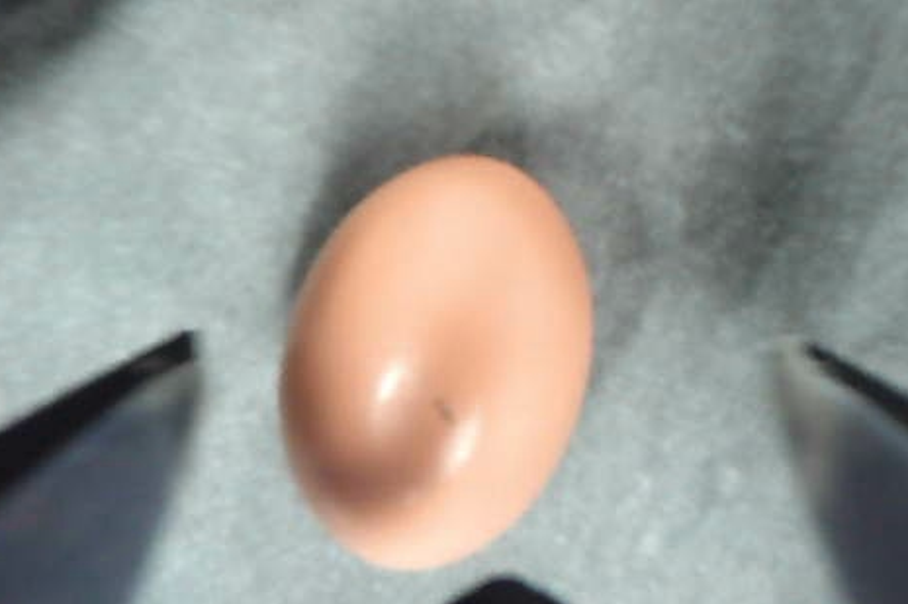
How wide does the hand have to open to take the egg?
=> about 0.043 m
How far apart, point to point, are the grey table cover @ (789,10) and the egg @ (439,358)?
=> about 0.081 m
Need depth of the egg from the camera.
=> about 0.115 m
